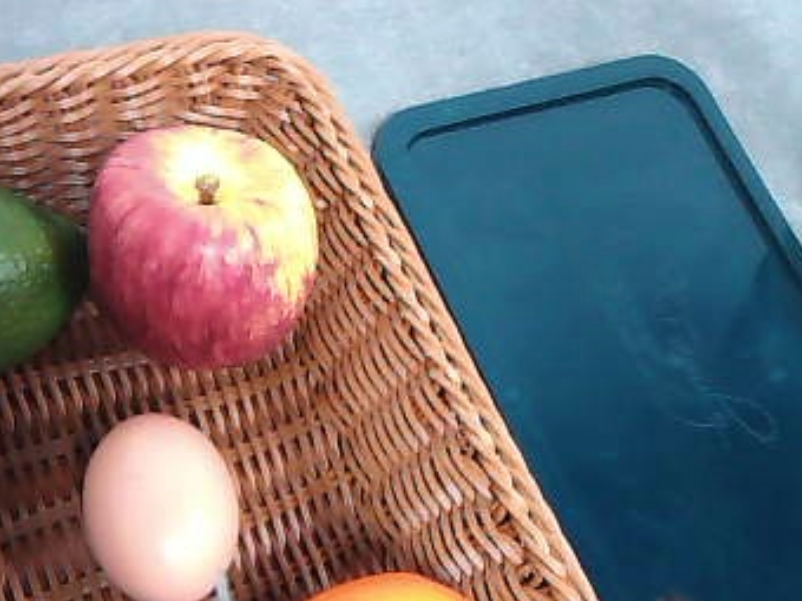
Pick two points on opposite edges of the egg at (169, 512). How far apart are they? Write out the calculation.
Real size ≈ 4.3 cm
Opposite edges: (83, 512), (237, 512)
Size in the image = 237 − 83 = 154 px
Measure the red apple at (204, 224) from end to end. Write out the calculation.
Real size ≈ 7.5 cm
Opposite edges: (204, 128), (204, 366)
Size in the image = 366 − 128 = 238 px
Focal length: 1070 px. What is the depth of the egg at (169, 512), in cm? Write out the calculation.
Depth = focal length × real size / size in the image = 1070 × 4.3 / 154 = 29.9 cm
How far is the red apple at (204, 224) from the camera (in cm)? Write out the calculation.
Depth = focal length × real size / size in the image = 1070 × 7.5 / 238 = 33.7 cm
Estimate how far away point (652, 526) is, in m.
0.39
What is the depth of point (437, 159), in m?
0.44
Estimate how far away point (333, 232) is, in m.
0.37
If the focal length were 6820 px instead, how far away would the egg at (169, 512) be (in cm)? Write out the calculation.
Depth = focal length × real size / size in the image = 6820 × 4.3 / 154 = 190.4 cm
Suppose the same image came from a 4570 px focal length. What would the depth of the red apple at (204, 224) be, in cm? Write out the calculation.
Depth = focal length × real size / size in the image = 4570 × 7.5 / 238 = 144.0 cm
